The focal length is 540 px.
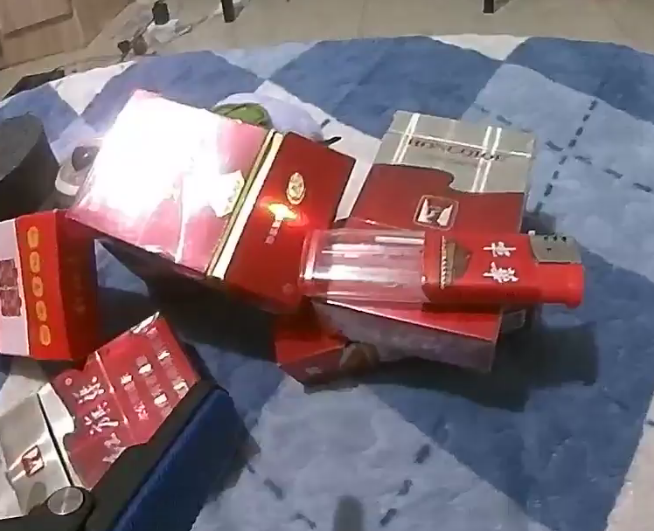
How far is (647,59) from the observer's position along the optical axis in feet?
1.28

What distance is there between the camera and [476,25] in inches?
64.31

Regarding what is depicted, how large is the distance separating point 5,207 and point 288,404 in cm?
23.9

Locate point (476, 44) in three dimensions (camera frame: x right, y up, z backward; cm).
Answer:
(12.3, 19.1, -43.2)

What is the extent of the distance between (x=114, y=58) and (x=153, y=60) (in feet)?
4.78

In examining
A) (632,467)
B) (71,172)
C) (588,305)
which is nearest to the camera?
(632,467)

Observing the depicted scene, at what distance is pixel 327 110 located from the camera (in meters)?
0.40

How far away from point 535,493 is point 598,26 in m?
1.87

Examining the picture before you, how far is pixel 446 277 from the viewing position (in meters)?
0.20

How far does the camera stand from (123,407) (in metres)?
0.25

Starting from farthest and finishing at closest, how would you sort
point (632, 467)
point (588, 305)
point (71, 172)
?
1. point (71, 172)
2. point (588, 305)
3. point (632, 467)

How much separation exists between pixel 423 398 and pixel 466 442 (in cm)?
2.9

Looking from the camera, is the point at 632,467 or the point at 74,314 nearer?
the point at 632,467

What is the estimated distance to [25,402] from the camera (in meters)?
0.25

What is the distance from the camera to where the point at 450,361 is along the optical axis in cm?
22.6

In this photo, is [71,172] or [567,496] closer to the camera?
[567,496]

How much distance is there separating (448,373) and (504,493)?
0.06 metres

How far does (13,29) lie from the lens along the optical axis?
5.919ft

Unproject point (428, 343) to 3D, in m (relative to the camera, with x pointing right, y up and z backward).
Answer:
(0.041, -0.032, -0.219)

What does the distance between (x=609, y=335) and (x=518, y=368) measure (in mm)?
49

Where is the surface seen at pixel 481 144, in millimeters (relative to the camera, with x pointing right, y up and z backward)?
(74, 59, -255)

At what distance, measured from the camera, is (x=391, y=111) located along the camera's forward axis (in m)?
0.39
